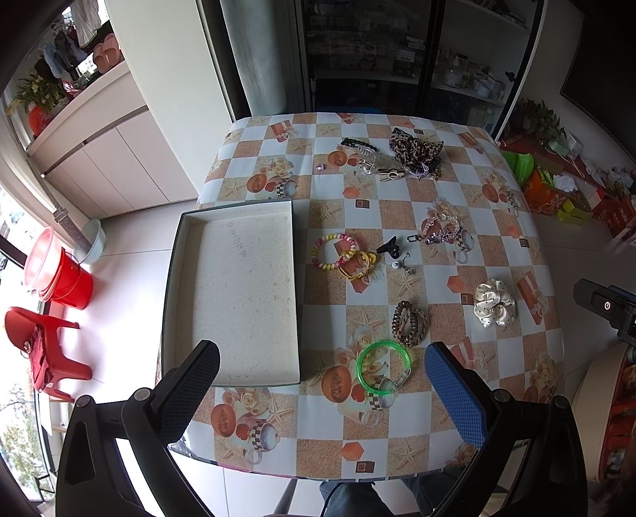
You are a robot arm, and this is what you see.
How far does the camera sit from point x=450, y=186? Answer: ~446mm
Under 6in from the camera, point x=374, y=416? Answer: nope
